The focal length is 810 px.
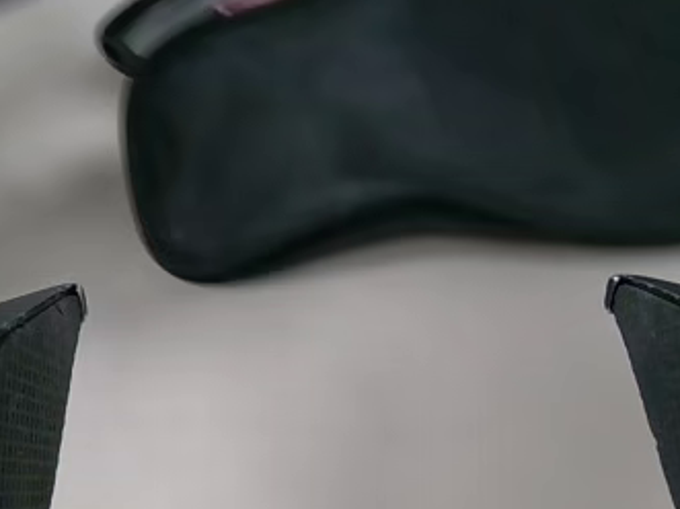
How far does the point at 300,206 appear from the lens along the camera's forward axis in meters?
0.26

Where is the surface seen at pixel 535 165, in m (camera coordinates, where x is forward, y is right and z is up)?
(0.251, 0.058, 0.027)

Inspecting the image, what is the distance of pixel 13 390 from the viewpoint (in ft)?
0.25

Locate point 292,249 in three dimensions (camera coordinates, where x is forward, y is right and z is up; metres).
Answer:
(0.255, -0.015, 0.002)

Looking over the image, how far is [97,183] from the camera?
317 millimetres

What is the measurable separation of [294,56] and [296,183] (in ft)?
0.26

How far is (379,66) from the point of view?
0.30 meters

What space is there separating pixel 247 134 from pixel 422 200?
0.254ft

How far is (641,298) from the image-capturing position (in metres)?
0.10

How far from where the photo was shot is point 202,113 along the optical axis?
0.31m

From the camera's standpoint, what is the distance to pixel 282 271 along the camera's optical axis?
25.8 cm

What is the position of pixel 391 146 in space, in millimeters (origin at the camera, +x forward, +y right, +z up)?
(270, 16, 36)

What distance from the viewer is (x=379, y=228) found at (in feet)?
0.84

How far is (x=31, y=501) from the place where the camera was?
0.268 feet

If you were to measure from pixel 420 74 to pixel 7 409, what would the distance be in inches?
9.55
